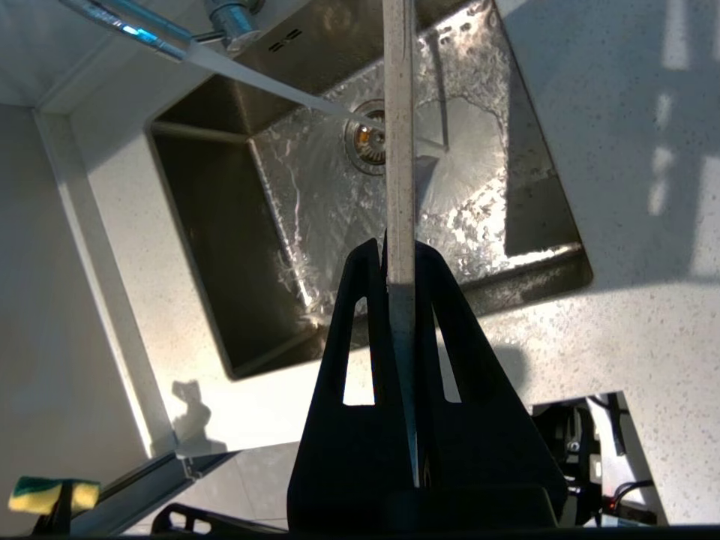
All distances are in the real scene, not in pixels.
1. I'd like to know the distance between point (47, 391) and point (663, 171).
0.826 meters
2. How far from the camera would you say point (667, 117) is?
0.457 meters
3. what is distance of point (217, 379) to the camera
0.712 meters
